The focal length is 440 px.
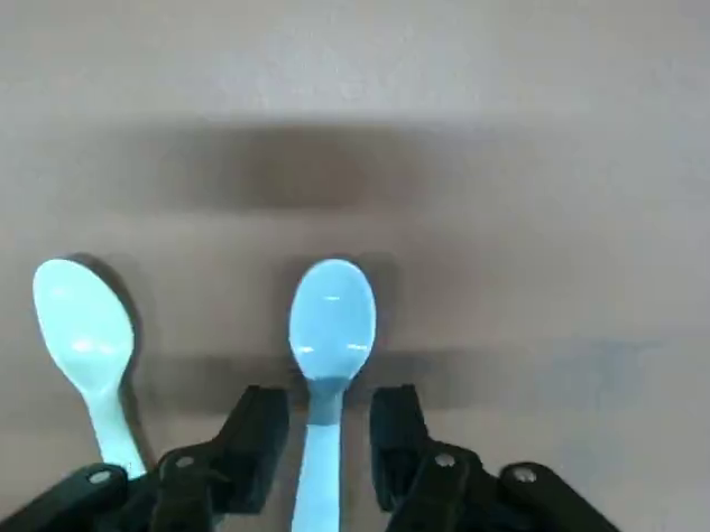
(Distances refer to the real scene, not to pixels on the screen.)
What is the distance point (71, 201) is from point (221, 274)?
0.190 feet

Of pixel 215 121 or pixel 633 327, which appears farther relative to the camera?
pixel 633 327

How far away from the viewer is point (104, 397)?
170 millimetres

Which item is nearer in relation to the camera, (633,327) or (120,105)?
(120,105)

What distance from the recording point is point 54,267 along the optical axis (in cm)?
15.4

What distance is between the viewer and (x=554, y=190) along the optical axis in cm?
15.9

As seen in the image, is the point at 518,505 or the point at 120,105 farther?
the point at 120,105

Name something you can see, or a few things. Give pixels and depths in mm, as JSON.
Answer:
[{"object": "green spoon", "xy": [84, 333], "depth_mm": 161}, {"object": "blue spoon", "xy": [331, 320], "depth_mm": 161}]

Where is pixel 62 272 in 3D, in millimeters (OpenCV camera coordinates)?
(-104, 2, 155)

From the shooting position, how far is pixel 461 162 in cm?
15.5

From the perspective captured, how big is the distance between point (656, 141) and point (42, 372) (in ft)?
0.823

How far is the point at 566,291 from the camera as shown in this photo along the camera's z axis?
17.1cm

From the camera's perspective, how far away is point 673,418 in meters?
0.190

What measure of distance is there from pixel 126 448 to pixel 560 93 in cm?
21.7

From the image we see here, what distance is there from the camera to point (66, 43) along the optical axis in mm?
140

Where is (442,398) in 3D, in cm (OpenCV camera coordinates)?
(3.7, 5.6, 18.3)

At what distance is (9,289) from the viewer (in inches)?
6.39

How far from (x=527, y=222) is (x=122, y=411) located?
0.584 ft
